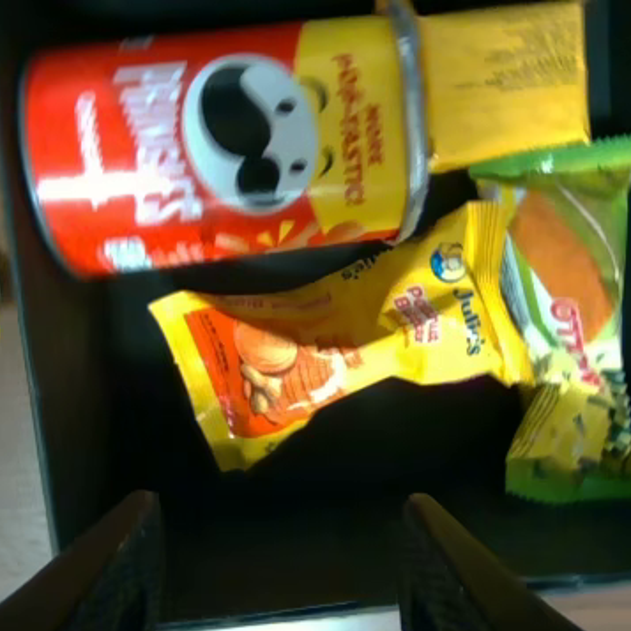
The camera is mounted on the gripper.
Operator: Cutting the print down the middle and keeping only the right piece, would you still have most of the green packet located at (580, 460)?
Robot: yes
Operator: If the image is split into two equal columns numbered 0 and 1 from the right, which holds the green packet located at (580, 460), column 0 or column 1?
Robot: column 0
